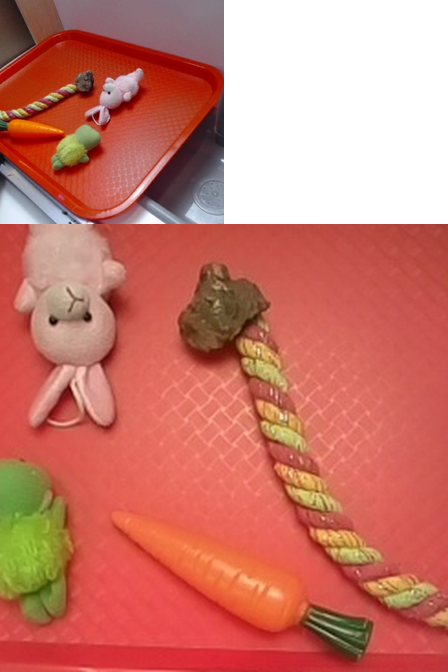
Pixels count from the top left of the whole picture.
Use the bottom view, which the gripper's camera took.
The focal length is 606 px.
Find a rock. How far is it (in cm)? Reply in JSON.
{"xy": [222, 308], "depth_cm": 28.4}
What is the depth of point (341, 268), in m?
0.318
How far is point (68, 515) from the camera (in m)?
0.311
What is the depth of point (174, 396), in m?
0.314
